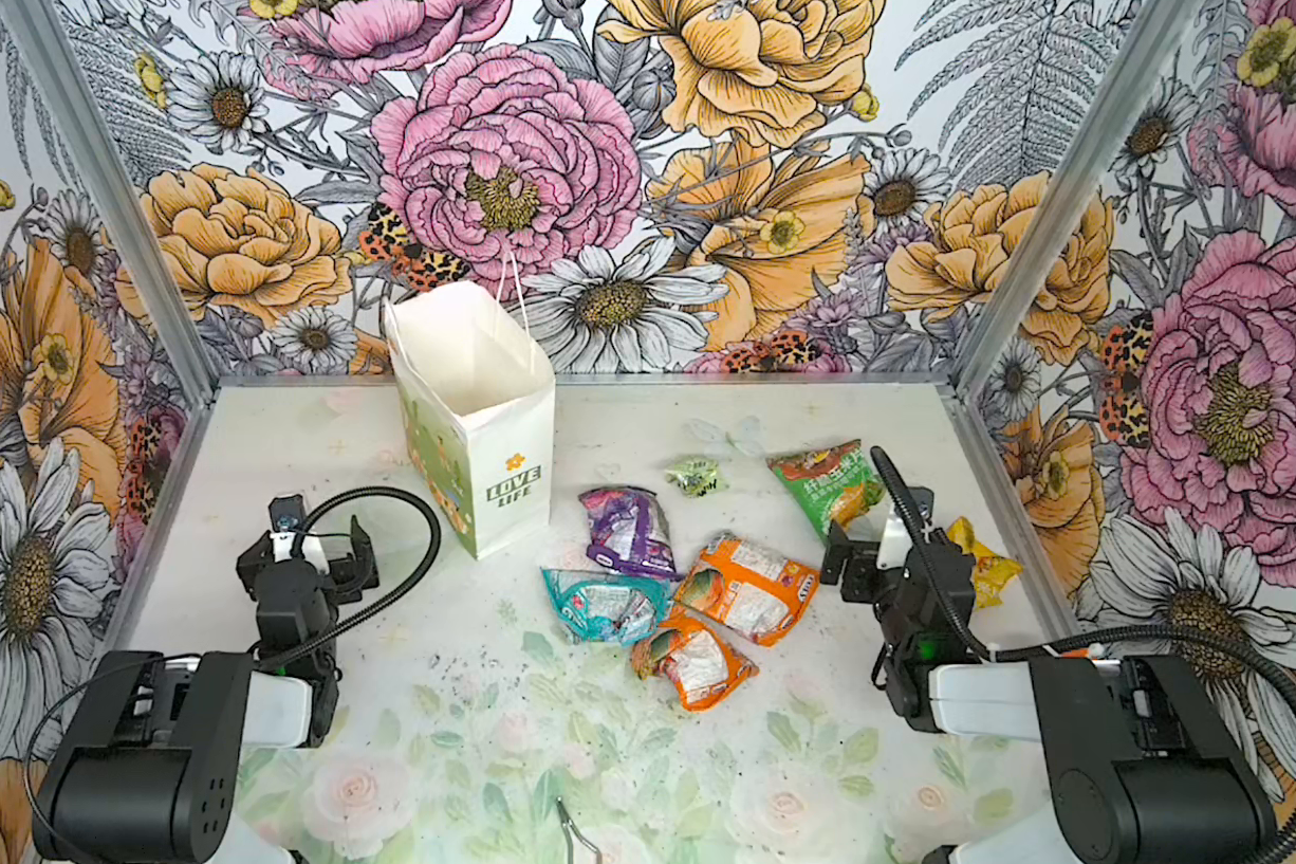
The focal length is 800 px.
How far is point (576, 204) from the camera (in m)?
1.045
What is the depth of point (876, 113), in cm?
95.4
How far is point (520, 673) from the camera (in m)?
0.938
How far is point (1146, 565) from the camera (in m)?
0.913
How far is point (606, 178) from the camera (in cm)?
102.0
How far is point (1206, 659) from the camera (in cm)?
83.3
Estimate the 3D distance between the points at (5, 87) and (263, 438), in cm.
51.0
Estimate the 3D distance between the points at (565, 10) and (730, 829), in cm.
88.6
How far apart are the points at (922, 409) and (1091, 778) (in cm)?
83.1
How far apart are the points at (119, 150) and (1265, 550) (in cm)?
131.2
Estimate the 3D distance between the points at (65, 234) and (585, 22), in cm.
64.0
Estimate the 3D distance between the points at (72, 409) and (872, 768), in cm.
99.4
